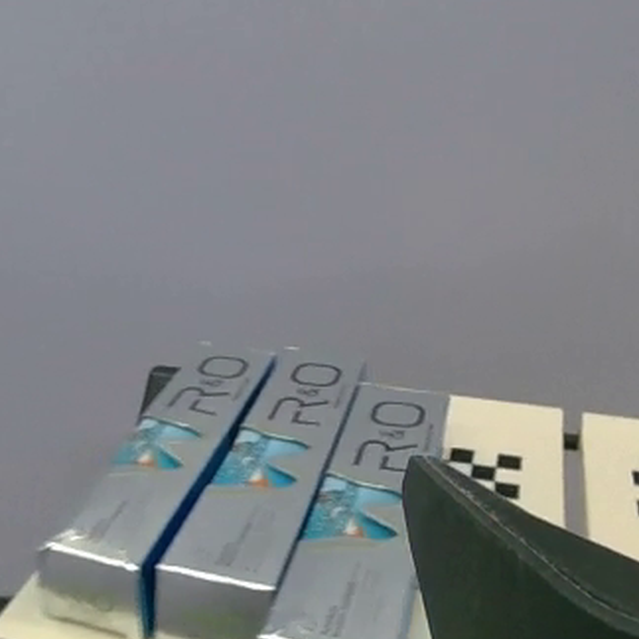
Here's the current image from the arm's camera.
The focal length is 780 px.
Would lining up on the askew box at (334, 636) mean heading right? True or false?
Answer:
true
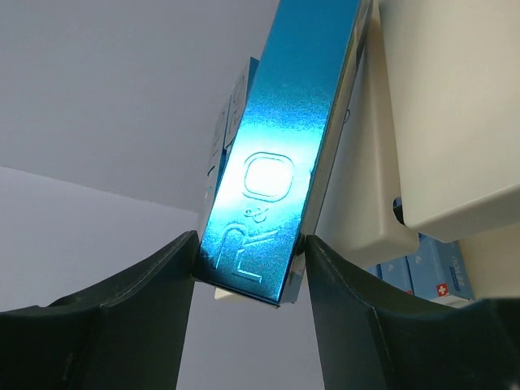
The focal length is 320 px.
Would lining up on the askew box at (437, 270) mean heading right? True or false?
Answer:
true
